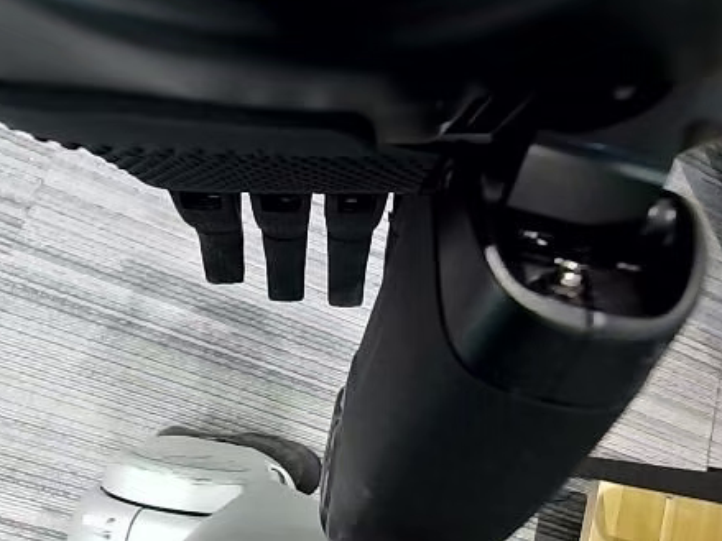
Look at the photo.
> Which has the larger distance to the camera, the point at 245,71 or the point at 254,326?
the point at 254,326
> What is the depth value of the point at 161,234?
approx. 54.5 centimetres
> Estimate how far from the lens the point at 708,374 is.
approx. 72.3 centimetres
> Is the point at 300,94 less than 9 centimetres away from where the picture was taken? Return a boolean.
true
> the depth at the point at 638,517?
approx. 54.2 centimetres
